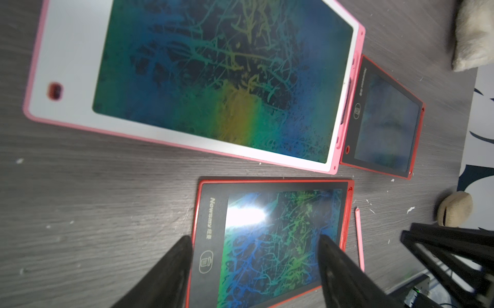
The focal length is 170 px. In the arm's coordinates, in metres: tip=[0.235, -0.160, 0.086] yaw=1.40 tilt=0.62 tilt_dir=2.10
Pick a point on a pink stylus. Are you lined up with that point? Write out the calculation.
Pink stylus: pixel (357, 211)
Spot straight below the gripper: (212, 203)
Gap right in the image ~ 0.228 m
Gap up in the image ~ -0.054 m
Image right, in the arm's axes = (cos(yaw), sin(yaw)) = (cos(1.40), sin(1.40)) = (0.170, 0.985)
Image up, in the arm's axes = (-sin(yaw), cos(yaw)) = (-0.985, 0.170)
Move = gap right * image right + gap up * image up = 0.228 * (0.170, 0.985) + (-0.054) * (-0.985, 0.170) = (0.092, 0.215) m
Goal = tip + move = (0.235, -0.160) + (0.092, 0.215) = (0.327, 0.055) m
Distance to move = sqrt(0.092**2 + 0.215**2) = 0.234 m
Lined up (within 0.02 m)? 0.234 >= 0.02, so no
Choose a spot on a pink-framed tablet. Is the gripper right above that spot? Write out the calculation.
Pink-framed tablet: pixel (229, 78)
Spot straight below the gripper: (212, 203)
Gap right in the image ~ 0.017 m
Gap up in the image ~ 0.104 m
Image right, in the arm's axes = (cos(yaw), sin(yaw)) = (cos(1.40), sin(1.40)) = (0.170, 0.985)
Image up, in the arm's axes = (-sin(yaw), cos(yaw)) = (-0.985, 0.170)
Move = gap right * image right + gap up * image up = 0.017 * (0.170, 0.985) + 0.104 * (-0.985, 0.170) = (-0.100, 0.034) m
Goal = tip + move = (0.235, -0.160) + (-0.100, 0.034) = (0.135, -0.126) m
Distance to move = sqrt((-0.100)**2 + 0.034**2) = 0.106 m
Lined up (within 0.02 m)? 0.106 >= 0.02, so no
